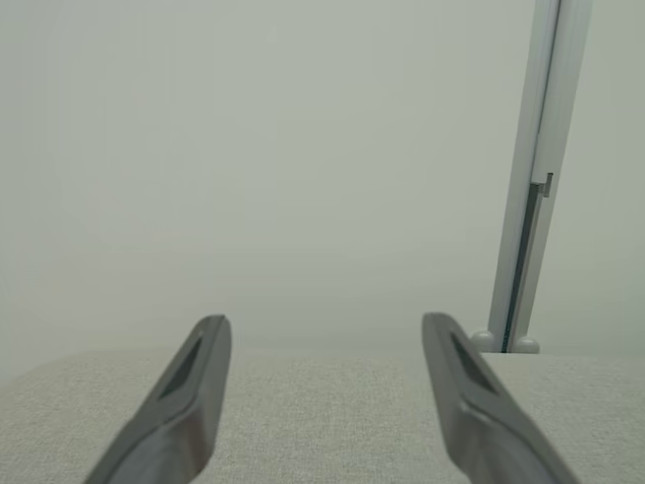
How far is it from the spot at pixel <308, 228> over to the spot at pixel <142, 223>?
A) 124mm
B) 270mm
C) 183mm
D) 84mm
B)
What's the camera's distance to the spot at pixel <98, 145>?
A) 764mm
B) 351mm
A)
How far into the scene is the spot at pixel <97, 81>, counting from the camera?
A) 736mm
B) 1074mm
A)
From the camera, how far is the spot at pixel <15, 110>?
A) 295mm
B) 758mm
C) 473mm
B)
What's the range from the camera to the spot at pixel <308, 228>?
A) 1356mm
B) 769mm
B)
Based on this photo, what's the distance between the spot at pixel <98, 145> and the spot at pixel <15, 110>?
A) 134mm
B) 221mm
A)
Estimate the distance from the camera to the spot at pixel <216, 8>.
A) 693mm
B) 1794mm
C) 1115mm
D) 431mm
A)
